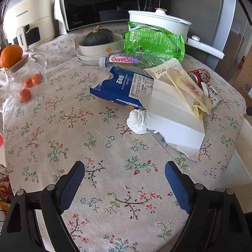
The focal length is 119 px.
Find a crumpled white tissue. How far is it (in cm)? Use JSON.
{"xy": [138, 121], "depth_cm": 20.0}
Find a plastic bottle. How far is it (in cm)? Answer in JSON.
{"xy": [122, 60], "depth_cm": 26.6}
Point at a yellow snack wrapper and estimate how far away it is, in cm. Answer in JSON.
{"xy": [183, 83], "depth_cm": 21.6}
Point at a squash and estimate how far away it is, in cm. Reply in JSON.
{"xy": [99, 42], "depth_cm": 28.2}
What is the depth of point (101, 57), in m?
0.290
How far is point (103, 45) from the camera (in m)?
0.276
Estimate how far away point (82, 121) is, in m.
0.232
